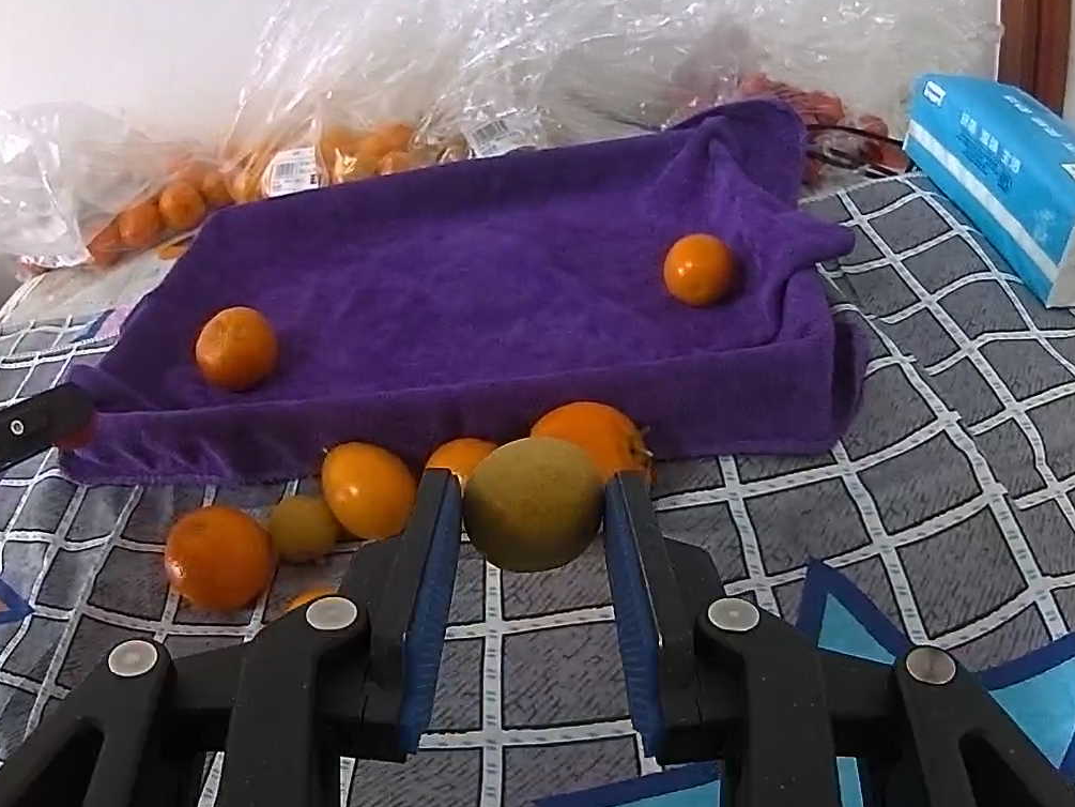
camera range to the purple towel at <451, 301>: 13.0 inches
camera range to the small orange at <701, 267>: 11.2 inches
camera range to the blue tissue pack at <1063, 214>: 8.6 inches
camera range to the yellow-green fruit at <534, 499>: 4.6 inches
